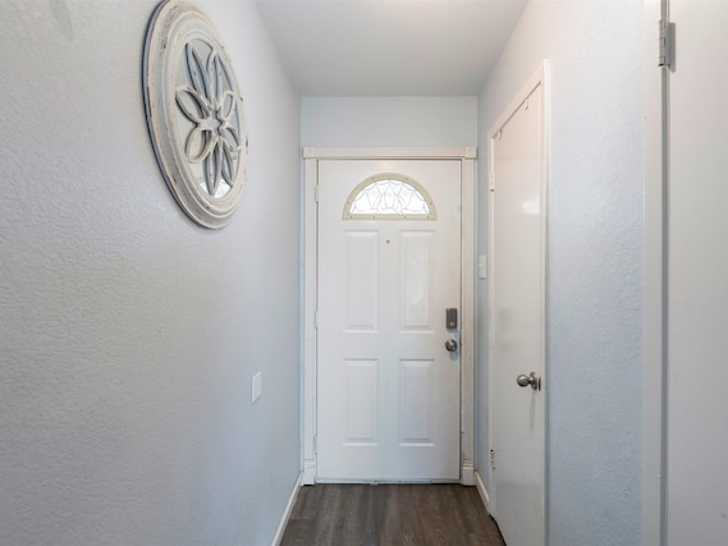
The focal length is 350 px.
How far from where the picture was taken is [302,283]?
2.17 m

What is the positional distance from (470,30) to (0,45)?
1.63 m

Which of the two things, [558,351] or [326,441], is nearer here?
[558,351]

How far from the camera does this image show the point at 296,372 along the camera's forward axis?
2.07m

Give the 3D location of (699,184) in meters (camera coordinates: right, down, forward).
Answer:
(0.59, -0.16, 0.59)

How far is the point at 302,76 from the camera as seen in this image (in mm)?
1950

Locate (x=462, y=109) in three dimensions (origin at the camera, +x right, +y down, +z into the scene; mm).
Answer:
(617, -1016, 2133)

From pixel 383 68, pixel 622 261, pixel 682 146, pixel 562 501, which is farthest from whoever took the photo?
pixel 383 68

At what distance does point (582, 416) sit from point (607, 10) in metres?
1.10

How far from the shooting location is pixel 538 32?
4.22 feet

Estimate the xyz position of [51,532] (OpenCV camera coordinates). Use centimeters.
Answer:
(-46, 39, 54)

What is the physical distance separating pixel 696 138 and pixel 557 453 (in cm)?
101

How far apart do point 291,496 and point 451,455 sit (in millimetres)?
963

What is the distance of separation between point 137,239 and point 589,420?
1.21 meters

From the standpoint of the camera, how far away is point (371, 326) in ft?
7.07

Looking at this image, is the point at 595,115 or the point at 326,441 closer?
the point at 595,115

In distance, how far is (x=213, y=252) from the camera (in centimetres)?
103

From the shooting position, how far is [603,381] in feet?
2.90

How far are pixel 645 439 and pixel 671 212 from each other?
475 mm

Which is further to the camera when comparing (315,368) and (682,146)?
(315,368)

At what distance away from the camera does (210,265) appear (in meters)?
1.02

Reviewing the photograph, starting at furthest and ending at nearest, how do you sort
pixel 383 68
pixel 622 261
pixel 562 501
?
pixel 383 68 > pixel 562 501 > pixel 622 261

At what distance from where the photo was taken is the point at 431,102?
2.14 meters
